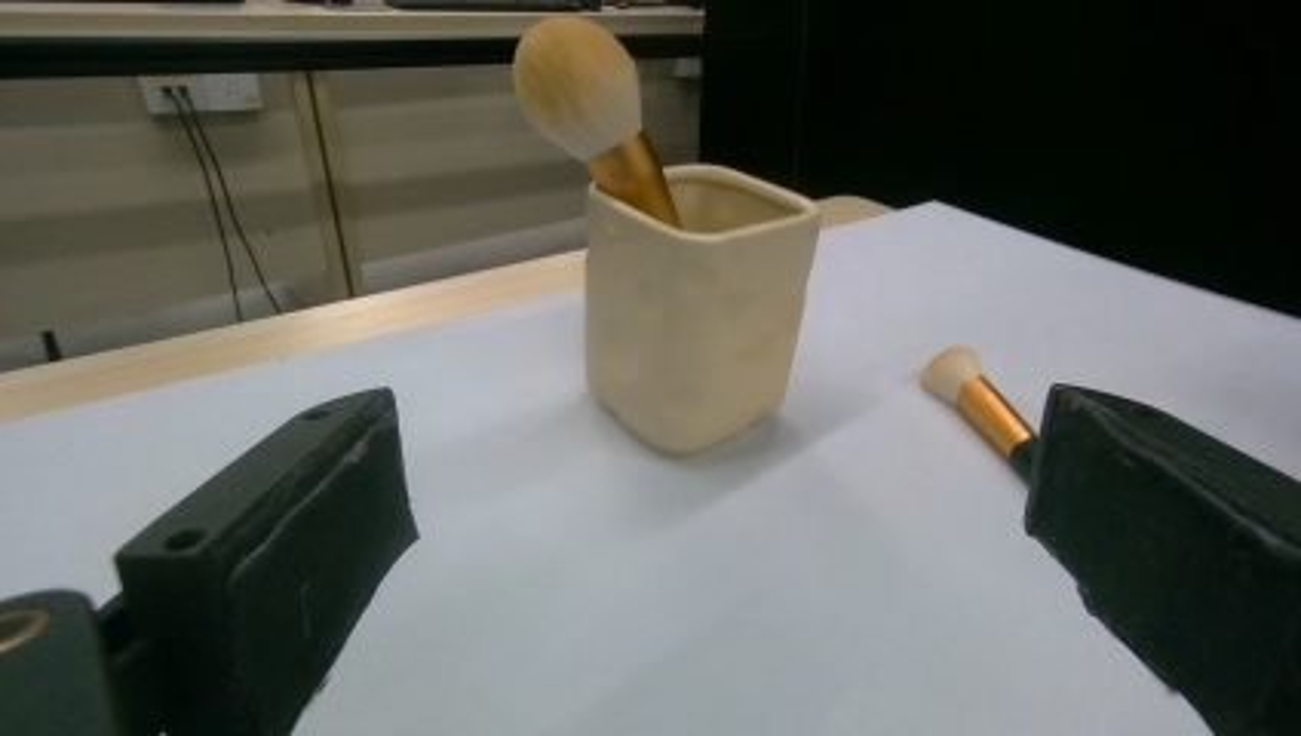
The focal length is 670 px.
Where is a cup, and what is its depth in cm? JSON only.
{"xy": [698, 286], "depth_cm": 25.3}
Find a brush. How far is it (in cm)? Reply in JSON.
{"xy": [575, 69], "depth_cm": 25.4}
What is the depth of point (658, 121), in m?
1.771
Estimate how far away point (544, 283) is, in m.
0.501
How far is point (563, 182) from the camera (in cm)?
168.4
